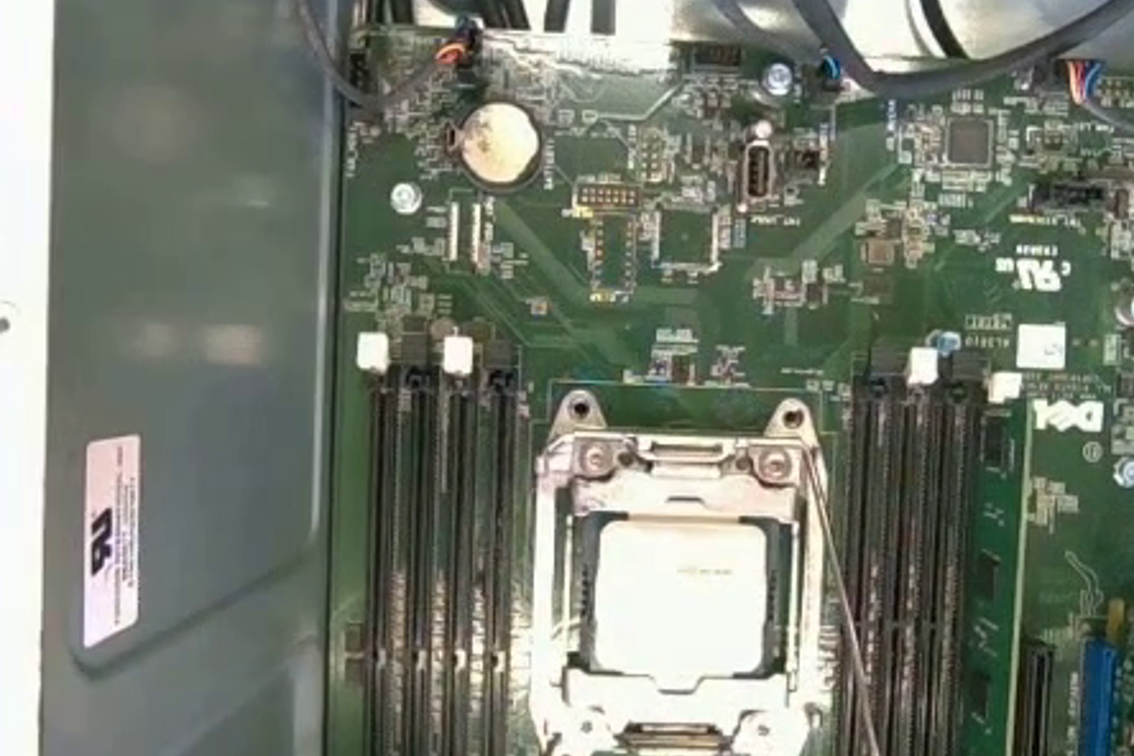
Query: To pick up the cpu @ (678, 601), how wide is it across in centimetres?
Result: 4.5 cm
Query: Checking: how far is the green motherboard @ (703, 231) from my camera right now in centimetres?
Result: 26.7 cm
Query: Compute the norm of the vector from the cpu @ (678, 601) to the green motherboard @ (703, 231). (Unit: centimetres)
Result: 9.7 cm
